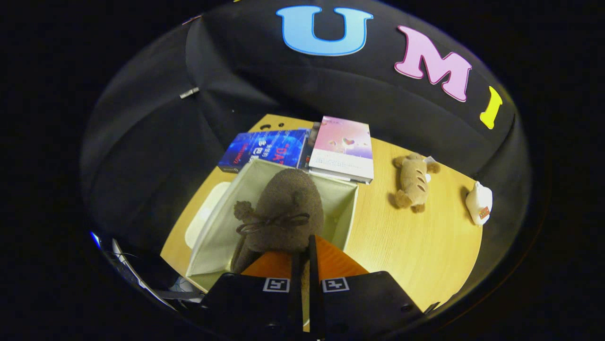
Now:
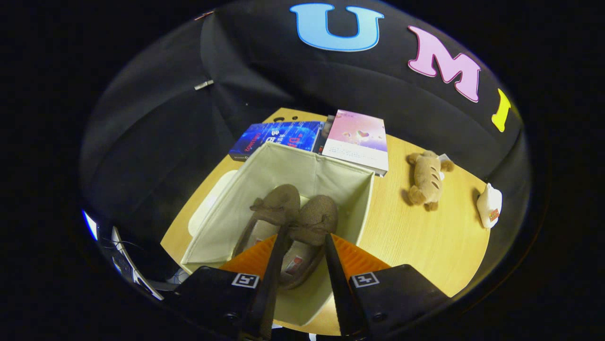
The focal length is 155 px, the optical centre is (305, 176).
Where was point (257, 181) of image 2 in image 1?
[247, 196]
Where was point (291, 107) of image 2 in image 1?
[277, 113]
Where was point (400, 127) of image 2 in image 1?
[386, 130]
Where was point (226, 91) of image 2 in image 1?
[212, 98]
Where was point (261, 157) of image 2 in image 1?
[249, 173]
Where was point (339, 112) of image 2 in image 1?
[324, 118]
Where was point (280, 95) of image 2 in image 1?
[266, 102]
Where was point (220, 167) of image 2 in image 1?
[210, 179]
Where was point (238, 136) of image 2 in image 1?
[226, 147]
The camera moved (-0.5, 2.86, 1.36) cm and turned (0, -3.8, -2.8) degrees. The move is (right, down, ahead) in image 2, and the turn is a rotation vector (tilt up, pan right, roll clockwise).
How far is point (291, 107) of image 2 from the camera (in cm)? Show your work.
Match in image 1: (277, 113)
Lens distortion: too large to triangulate
Depth by eye ≈ 70.8 cm
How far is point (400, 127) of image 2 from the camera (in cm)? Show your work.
Match in image 1: (386, 130)
Lens distortion: too large to triangulate
Depth by eye ≈ 52.4 cm
